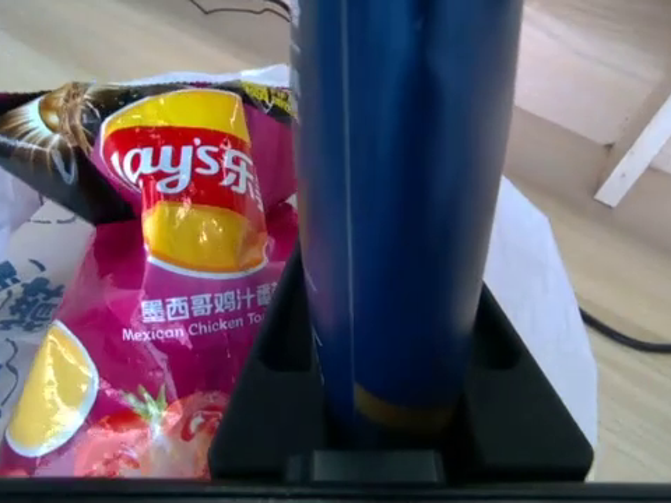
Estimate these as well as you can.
1. Find the distance between the pouch at column 192, row 308 and the camera. I need it in metres.
0.115
2. If I drew a straight line from the crisp packet at column 161, row 280 to the pouch at column 192, row 308, how long would it be? I need it in metres.
0.010
3. I'd like the distance from the camera to the surface at column 516, row 246. I need it in metres.
0.215
